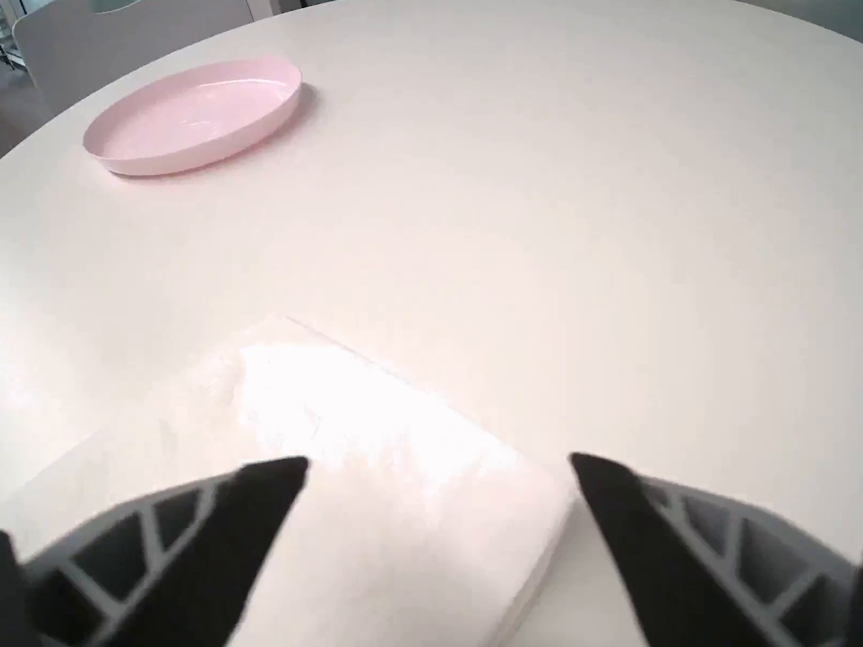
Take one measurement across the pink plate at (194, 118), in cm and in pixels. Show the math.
Real span ≈ 18.4 cm
Edge pixels: (90, 152), (301, 82)
Apparent span = √((301 - 90)² + (152 - 82)²) = 222 px
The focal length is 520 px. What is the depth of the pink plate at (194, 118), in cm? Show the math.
Depth = focal length · real span / apparent span = 520 · 18.4 / 222 = 43.1 cm
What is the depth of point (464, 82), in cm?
42.7
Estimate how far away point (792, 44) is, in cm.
45.2
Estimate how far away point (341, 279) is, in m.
0.268
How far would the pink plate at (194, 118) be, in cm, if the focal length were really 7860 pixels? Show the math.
Depth = focal length · real span / apparent span = 7860 · 18.4 / 222 = 651.5 cm
